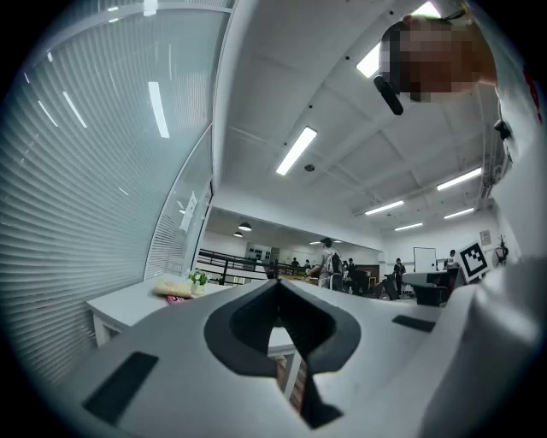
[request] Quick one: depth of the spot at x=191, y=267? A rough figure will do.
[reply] 2.4 metres
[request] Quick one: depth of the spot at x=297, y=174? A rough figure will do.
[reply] 3.8 metres
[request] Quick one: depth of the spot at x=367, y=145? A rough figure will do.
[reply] 2.4 metres
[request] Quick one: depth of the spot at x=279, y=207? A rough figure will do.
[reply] 3.8 metres
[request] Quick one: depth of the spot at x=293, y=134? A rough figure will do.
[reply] 2.6 metres
